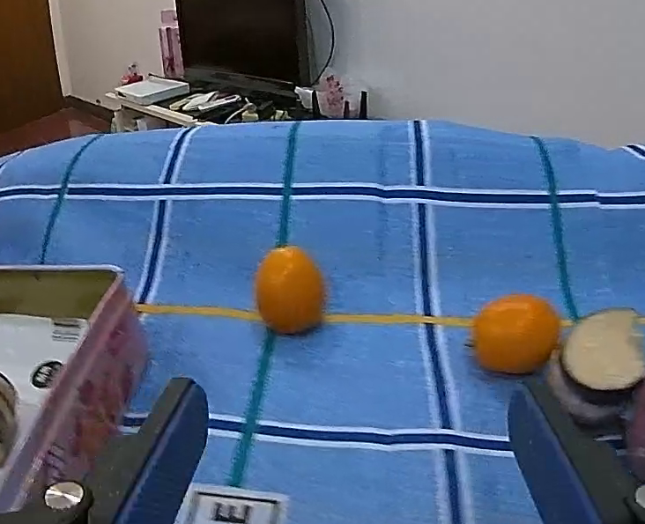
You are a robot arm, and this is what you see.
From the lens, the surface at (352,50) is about 166.6 centimetres away.
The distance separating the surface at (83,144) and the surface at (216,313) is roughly 18.4 centimetres.
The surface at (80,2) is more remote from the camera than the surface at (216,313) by 294.5 centimetres.
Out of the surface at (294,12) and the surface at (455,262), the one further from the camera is the surface at (294,12).
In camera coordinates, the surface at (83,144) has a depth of 36.6 centimetres.
